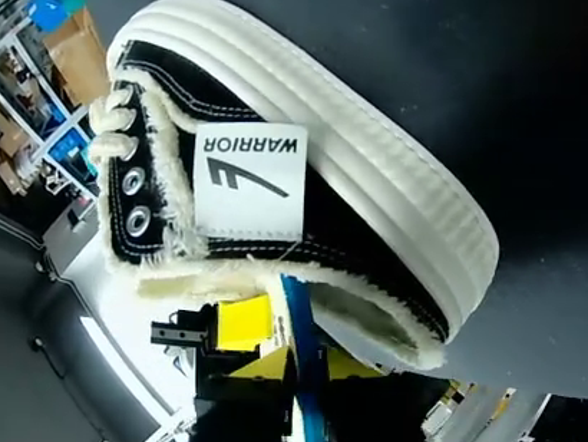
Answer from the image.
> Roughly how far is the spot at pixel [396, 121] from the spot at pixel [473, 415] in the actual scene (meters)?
1.638 m
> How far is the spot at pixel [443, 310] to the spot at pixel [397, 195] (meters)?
0.042 m
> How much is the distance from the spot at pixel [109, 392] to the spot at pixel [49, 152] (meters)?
2.256 m
